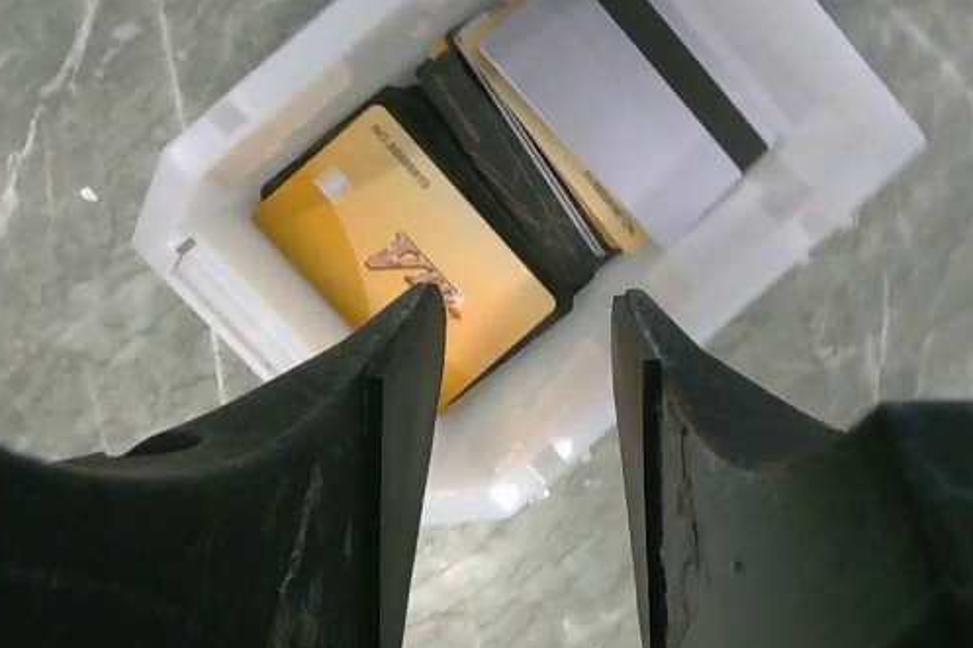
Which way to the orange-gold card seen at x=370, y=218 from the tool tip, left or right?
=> Left
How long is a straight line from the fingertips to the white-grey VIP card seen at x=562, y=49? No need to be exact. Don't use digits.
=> Eleven centimetres
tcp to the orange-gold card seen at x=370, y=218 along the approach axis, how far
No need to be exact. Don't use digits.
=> Seven centimetres
